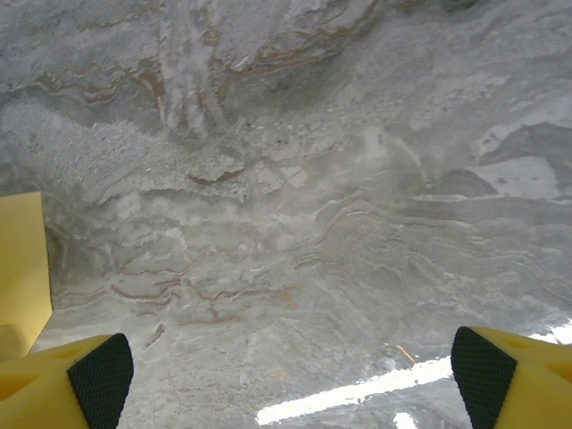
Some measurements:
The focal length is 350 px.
<question>By how much does the camera's distance to point x=116, y=60 exceed its distance to point x=447, y=281 (m)?</question>
<answer>Roughly 0.066 meters.</answer>
<question>Does point x=56, y=197 or point x=328, y=116 sit farther from the camera?</question>
<answer>Looks like point x=56, y=197.</answer>
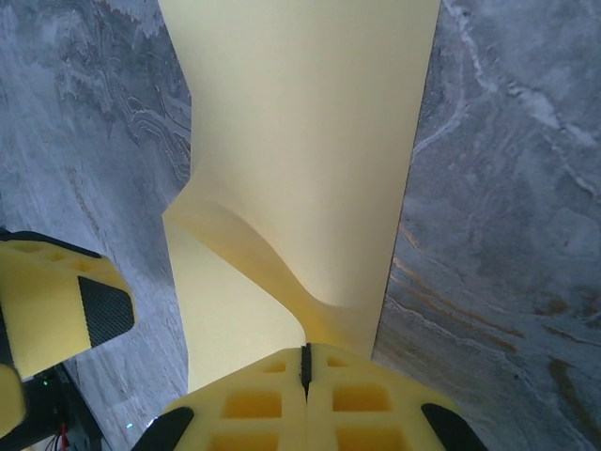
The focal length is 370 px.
<question>By how much does the camera's distance to point x=112, y=253 exceed its distance to point x=264, y=263 (m)?</question>
<answer>Roughly 0.107 meters.</answer>
<question>Does point x=38, y=85 or point x=300, y=398 sit farther from the camera?</question>
<answer>Looks like point x=38, y=85.</answer>
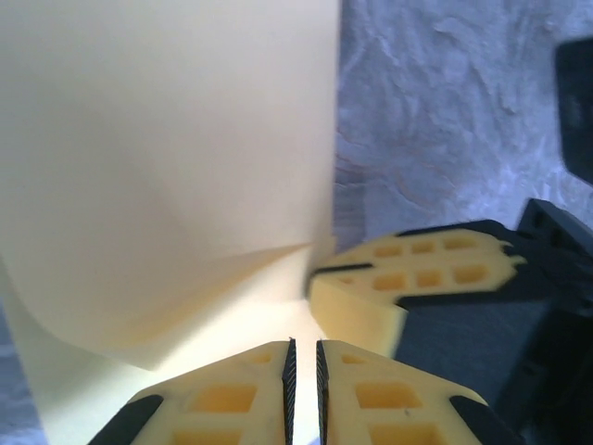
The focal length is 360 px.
<question>Does point x=19, y=151 or point x=247, y=286 sit farther from the camera?</question>
<answer>Looks like point x=247, y=286.</answer>
